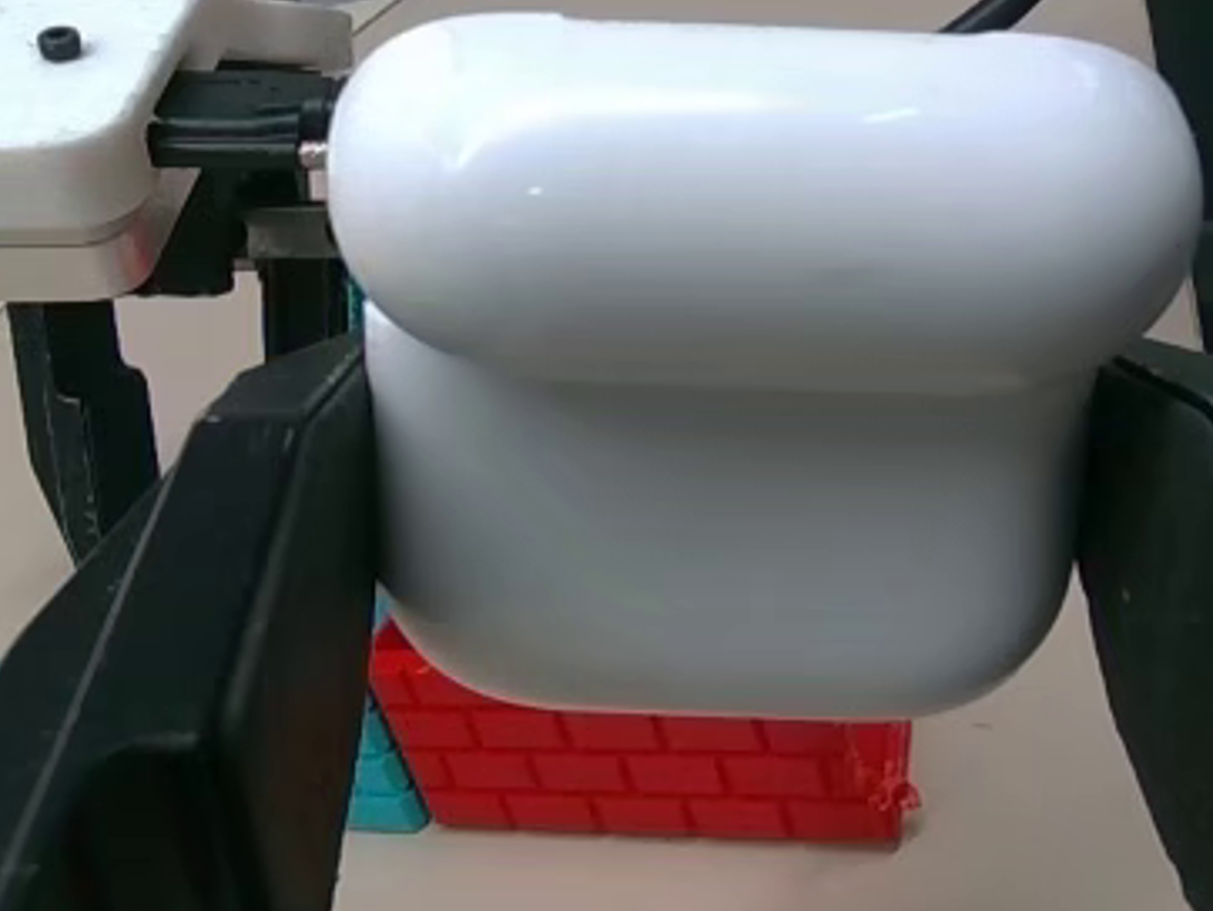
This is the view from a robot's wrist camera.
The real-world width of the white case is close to 1.8in.
